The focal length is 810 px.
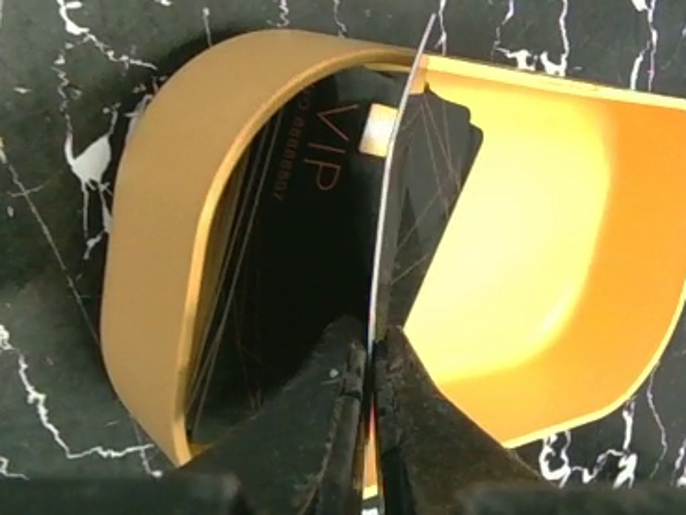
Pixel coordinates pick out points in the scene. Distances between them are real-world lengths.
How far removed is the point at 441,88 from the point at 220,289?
3.32 inches

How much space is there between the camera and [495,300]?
0.259 m

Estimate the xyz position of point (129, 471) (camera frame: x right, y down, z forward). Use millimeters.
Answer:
(-52, 52, 200)

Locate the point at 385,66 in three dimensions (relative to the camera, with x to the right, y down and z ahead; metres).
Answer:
(0.009, -0.038, 0.156)

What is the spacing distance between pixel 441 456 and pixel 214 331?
0.291 feet

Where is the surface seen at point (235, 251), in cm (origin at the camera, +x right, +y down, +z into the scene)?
(-2.1, -0.1, 16.2)

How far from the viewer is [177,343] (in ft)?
0.477

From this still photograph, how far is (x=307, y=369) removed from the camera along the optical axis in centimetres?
11.1

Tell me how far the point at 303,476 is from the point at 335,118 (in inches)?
4.08

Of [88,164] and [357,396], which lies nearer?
[357,396]

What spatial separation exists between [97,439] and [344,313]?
0.066 metres

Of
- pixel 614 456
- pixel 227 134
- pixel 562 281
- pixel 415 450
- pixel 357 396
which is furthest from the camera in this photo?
pixel 614 456

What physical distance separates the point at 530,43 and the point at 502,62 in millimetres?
13

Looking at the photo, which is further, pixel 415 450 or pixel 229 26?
pixel 229 26

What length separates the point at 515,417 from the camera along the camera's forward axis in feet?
0.789

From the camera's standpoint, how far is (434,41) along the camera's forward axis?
0.215 meters

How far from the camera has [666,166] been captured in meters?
0.252

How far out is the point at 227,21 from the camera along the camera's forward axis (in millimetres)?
175

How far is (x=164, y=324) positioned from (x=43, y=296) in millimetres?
38

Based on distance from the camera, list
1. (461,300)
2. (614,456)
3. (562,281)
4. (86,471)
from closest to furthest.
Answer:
(86,471), (461,300), (562,281), (614,456)

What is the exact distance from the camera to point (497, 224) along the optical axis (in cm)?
24.8

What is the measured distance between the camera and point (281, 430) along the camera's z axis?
0.089 meters

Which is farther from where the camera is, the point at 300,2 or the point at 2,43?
the point at 300,2
